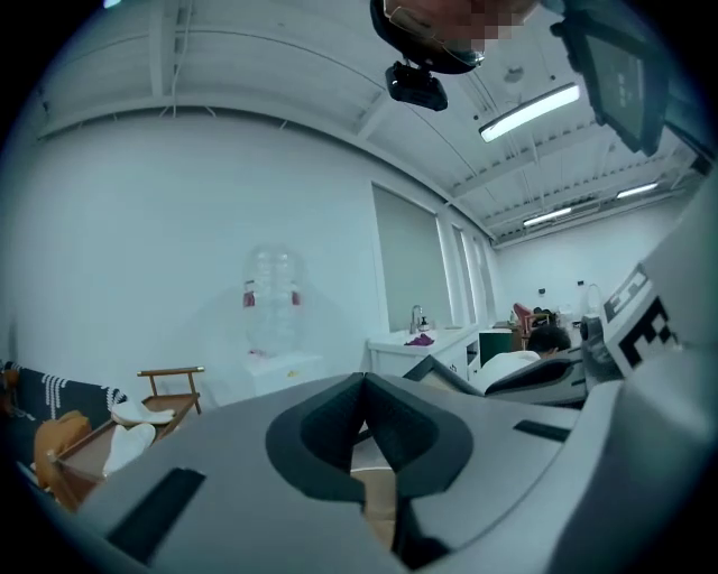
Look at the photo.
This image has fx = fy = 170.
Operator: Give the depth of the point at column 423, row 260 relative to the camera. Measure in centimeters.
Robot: 204.9cm
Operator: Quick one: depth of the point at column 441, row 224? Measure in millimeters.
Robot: 2532mm
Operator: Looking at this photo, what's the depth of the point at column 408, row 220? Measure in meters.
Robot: 2.035m
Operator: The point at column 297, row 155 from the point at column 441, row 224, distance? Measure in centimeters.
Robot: 231.3cm
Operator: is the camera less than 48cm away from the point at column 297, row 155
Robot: no
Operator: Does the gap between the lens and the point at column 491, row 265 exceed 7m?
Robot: no
